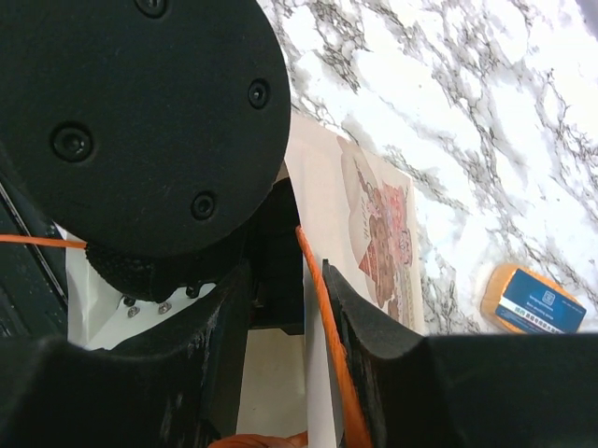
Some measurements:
* **camera range to the spot at (91, 204):** 64 millimetres
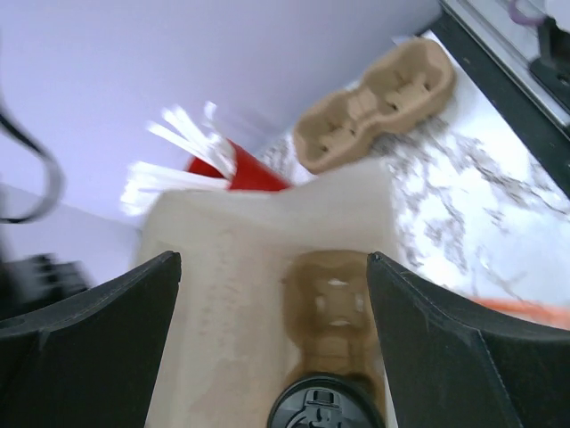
* **camera range to the spot at (258, 144):** 678 millimetres
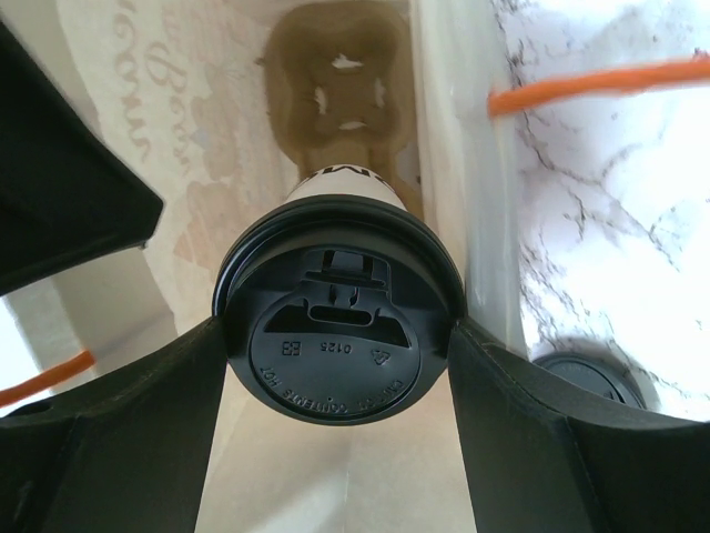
* **camera range to the spot at (615, 275):** 273 millimetres
